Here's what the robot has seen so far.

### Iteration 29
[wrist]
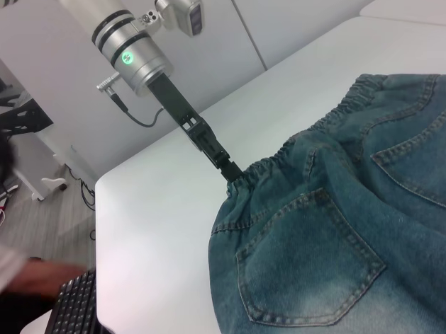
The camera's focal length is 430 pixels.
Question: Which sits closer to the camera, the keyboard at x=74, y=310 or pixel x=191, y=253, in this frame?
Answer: Pixel x=191, y=253.

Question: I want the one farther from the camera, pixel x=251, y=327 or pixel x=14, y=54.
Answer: Pixel x=14, y=54.

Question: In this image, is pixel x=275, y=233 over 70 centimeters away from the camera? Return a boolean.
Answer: False

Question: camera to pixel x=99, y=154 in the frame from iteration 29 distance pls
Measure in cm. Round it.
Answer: ~83 centimeters.

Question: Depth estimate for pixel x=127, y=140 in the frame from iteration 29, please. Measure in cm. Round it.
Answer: ~83 centimeters.


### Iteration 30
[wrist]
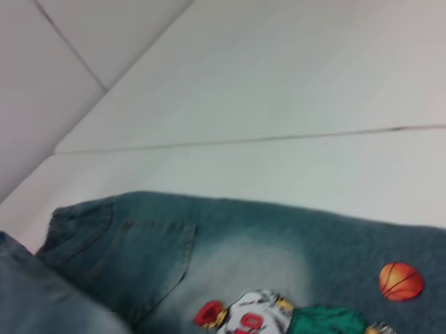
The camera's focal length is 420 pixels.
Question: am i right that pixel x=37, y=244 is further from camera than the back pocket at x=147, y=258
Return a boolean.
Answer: True

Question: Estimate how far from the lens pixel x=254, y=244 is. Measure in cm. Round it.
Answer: ~36 centimeters.

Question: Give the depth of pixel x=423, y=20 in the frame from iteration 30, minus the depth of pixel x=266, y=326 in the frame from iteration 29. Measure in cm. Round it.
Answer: 13 centimeters.

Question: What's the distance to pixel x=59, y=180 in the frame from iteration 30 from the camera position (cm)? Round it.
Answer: ~74 centimeters.

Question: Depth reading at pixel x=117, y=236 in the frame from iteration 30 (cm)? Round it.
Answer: ~49 centimeters.

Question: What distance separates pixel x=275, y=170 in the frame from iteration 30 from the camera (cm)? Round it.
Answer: ~43 centimeters.

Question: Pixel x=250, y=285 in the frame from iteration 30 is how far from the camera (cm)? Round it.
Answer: ~33 centimeters.

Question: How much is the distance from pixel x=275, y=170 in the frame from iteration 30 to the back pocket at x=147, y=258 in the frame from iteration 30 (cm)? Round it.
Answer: ~16 centimeters.

